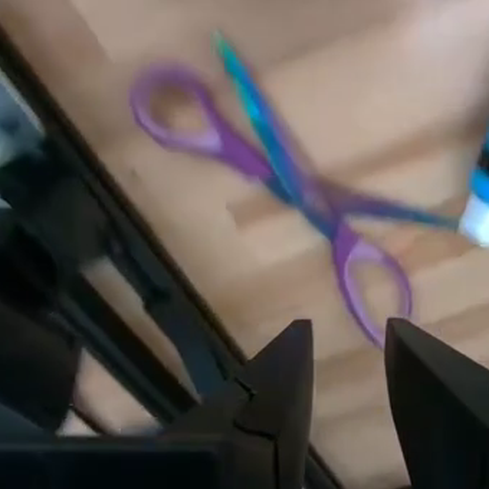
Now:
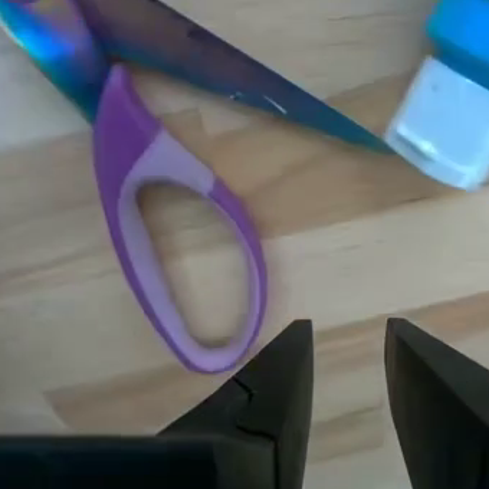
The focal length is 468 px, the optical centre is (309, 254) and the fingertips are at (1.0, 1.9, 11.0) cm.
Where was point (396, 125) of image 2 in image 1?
[462, 222]
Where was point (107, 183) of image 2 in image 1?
[338, 263]
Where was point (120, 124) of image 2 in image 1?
[344, 239]
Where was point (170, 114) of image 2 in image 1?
[364, 229]
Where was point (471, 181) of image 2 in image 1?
out of view
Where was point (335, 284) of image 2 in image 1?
[446, 291]
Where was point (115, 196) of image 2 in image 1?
[341, 267]
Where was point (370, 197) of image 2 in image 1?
[455, 249]
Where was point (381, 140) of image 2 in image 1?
[457, 222]
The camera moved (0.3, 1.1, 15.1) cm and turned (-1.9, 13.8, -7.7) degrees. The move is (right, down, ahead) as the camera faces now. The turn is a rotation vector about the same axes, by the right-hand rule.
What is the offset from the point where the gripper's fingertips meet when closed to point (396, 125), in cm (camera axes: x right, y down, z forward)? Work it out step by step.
In image 1: (462, 222)
Lens distortion: small
With the camera's turn undone = (462, 222) rotated by (1.9, -13.8, 7.7) degrees = (348, 221)
Shift in y = 221 - 125 = 96 px
Pixels from centre = 221 - 254 = -33 px
Depth = (focal length * move down - pixels from centre * move ahead) / shift = (468 * 1.1 - (-33) * 15.1) / 96 = (514.8 - (-498.3)) / 96 = 1013.1 / 96 = 10.6 cm
Right of the camera = (x - centre x) * depth / focal length = (396 - 309) * 10.6 / 468 = 2.0 cm
Down from the camera = (y - centre y) * depth / focal length = (125 - 254) * 10.6 / 468 = -2.9 cm
From the fingertips = (right, down, depth) - fingertips = (2.0, -2.9, 10.6) - (1.0, 1.9, 11.0) = (1.0, -4.8, -0.4) cm
Between the fingers? no
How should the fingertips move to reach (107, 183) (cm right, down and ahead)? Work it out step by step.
In image 1: (338, 263)
Lens distortion: small
With the camera's turn undone = (338, 263) rotated by (1.9, -13.8, 7.7) degrees = (224, 244)
Shift in x = 224 - 107 = 117 px
Pixels from centre = 224 - 309 = -85 px
Depth = (focal length * move right - pixels from centre * move ahead) / shift = (468 * 0.3 - (-85) * 15.1) / 117 = (140.4 - (-1283.5)) / 117 = 1423.9 / 117 = 12.2 cm
Right of the camera = (x - centre x) * depth / focal length = (107 - 309) * 12.2 / 468 = -5.3 cm
Down from the camera = (y - centre y) * depth / focal length = (183 - 254) * 12.2 / 468 = -1.9 cm
From the fingertips = (right, down, depth) - fingertips = (-5.3, -1.9, 12.2) - (1.0, 1.9, 11.0) = (-6.3, -3.8, 1.2) cm
Between the fingers? no
